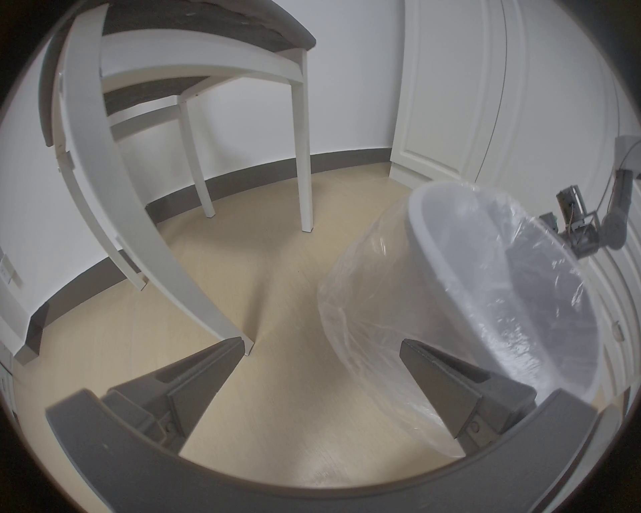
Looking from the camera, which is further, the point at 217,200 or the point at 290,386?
the point at 217,200

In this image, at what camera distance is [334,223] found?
1.657ft

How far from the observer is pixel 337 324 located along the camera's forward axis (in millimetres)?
295

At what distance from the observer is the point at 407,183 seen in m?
0.713

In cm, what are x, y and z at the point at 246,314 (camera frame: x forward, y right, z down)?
(30.7, -14.3, 10.9)

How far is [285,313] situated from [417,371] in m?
0.271

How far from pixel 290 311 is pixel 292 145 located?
0.684 meters

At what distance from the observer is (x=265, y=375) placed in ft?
0.763

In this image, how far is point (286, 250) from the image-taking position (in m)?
0.428

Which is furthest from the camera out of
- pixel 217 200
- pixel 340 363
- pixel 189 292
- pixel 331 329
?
pixel 217 200

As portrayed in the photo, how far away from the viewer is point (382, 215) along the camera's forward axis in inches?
21.15

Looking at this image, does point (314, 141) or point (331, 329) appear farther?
point (314, 141)

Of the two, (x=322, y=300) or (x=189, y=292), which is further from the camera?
(x=322, y=300)

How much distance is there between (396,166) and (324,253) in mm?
626

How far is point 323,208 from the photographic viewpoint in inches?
22.21

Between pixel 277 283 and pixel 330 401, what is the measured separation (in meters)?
0.241

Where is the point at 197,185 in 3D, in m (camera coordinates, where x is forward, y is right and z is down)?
(0.460, -0.398, -0.230)

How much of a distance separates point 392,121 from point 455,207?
1.023m

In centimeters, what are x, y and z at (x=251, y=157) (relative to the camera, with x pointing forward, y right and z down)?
(61.1, -27.7, -40.4)

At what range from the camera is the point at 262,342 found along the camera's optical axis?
270 mm

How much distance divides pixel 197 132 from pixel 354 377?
0.821 meters

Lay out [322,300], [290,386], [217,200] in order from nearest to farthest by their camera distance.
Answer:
[290,386] < [322,300] < [217,200]

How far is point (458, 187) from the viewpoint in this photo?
0.143 meters
